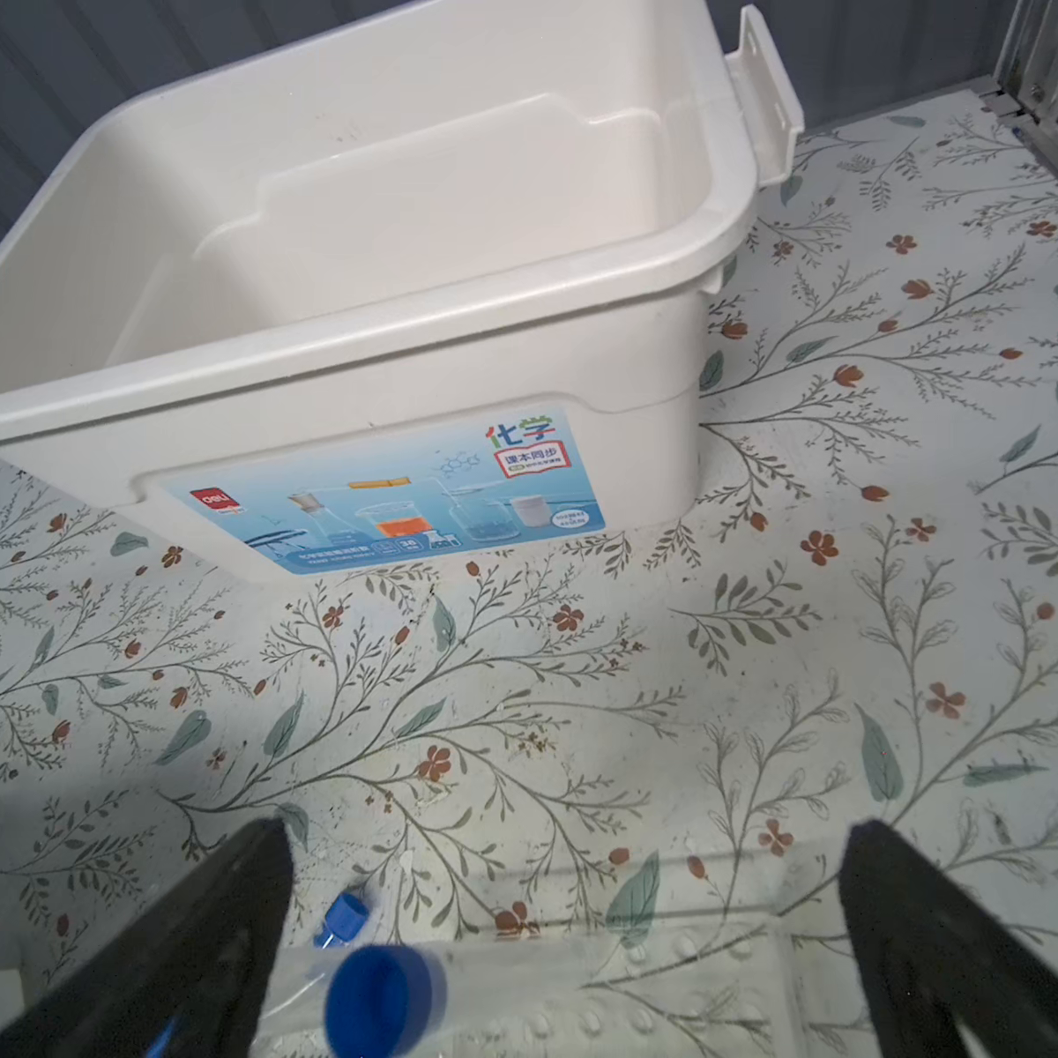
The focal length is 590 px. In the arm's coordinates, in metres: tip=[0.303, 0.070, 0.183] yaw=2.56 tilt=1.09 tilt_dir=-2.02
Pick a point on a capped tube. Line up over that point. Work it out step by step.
Capped tube: at (383, 997)
Where the gripper would land: (664, 914)
Gap right in the image ≈ -0.031 m
Gap up in the image ≈ -0.018 m
Image right, in the arm's axes = (cos(yaw), sin(yaw)) = (cos(2.56), sin(2.56)) = (-0.836, 0.549)
Image up, in the arm's axes = (-sin(yaw), cos(yaw)) = (-0.549, -0.836)
Move = gap right × image right + gap up × image up = -0.031 × (-0.836, 0.549) + (-0.018) × (-0.549, -0.836) = (0.036, -0.002) m
Goal = tip + move = (0.303, 0.070) + (0.036, -0.002) = (0.339, 0.068) m
Distance to move = √(0.036² + (-0.002)²) = 0.036 m
Lined up to begin with (within 0.02 m)? 0.036 ≥ 0.02, so no
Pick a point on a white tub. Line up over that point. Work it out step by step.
White tub: at (319, 367)
Where the gripper would land: (664, 914)
Gap right in the image ≈ -0.076 m
Gap up in the image ≈ 0.126 m
Image right, in the arm's axes = (cos(yaw), sin(yaw)) = (cos(2.56), sin(2.56)) = (-0.836, 0.549)
Image up, in the arm's axes = (-sin(yaw), cos(yaw)) = (-0.549, -0.836)
Move = gap right × image right + gap up × image up = -0.076 × (-0.836, 0.549) + 0.126 × (-0.549, -0.836) = (-0.006, -0.147) m
Goal = tip + move = (0.303, 0.070) + (-0.006, -0.147) = (0.297, -0.077) m
Distance to move = √((-0.006)² + (-0.147)²) = 0.147 m
Lined up to begin with (within 0.02 m)? 0.147 ≥ 0.02, so no
